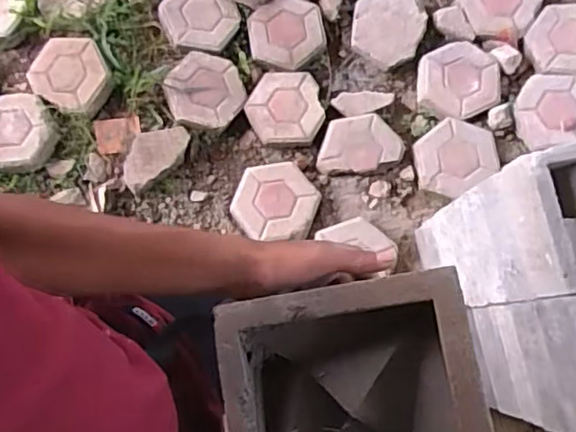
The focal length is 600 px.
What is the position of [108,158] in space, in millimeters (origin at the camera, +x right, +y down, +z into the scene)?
(-450, -144, 1465)

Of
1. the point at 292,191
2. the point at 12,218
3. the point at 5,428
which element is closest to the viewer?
the point at 5,428

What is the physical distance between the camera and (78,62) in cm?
146.2

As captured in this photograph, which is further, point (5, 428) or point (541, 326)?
point (541, 326)

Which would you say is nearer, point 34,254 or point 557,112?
point 34,254

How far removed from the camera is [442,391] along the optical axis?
0.495 meters

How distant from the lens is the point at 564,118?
1550 millimetres

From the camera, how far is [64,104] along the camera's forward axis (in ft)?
4.732

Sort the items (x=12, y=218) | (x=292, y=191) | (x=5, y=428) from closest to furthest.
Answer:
(x=5, y=428) < (x=12, y=218) < (x=292, y=191)

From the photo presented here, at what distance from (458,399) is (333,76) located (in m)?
1.267

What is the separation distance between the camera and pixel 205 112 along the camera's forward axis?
4.907 ft

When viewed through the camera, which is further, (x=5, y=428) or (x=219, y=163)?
(x=219, y=163)

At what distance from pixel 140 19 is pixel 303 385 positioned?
4.192 ft

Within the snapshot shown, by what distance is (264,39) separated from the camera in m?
1.570

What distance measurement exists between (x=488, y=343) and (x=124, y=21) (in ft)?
3.762

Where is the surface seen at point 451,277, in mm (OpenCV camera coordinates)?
(123, 47, 463)

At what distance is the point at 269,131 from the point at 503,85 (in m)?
0.626

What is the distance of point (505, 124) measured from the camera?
1.566 meters

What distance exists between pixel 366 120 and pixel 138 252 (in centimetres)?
113.6

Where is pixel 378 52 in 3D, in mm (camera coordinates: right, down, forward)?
(239, -435, 1609)

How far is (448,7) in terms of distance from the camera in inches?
64.68

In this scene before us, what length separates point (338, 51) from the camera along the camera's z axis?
5.298 feet

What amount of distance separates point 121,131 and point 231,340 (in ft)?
3.622
